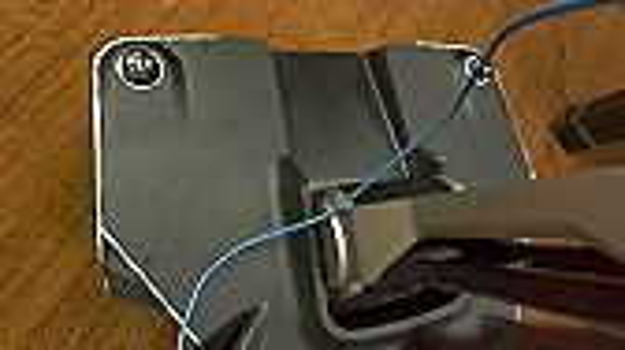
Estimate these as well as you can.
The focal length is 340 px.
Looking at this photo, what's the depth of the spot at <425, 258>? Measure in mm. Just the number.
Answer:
277
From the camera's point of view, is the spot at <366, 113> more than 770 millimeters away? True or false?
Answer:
False.
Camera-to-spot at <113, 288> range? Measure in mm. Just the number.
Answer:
360
